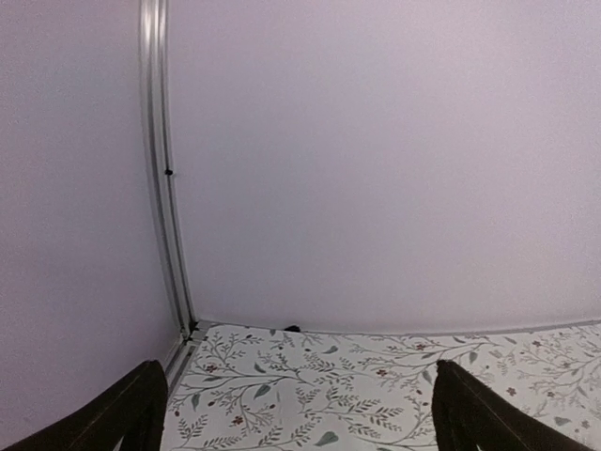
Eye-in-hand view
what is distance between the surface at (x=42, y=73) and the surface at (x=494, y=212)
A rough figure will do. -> about 616 mm
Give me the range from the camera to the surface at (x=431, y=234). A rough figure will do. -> about 470 mm
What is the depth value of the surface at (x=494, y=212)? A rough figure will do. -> about 444 mm
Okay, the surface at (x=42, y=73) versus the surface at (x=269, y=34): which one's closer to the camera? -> the surface at (x=42, y=73)
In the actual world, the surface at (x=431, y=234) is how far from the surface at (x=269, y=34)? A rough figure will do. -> about 380 mm
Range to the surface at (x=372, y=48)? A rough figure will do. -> about 384 mm
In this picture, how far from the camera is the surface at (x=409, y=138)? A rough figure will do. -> about 423 mm
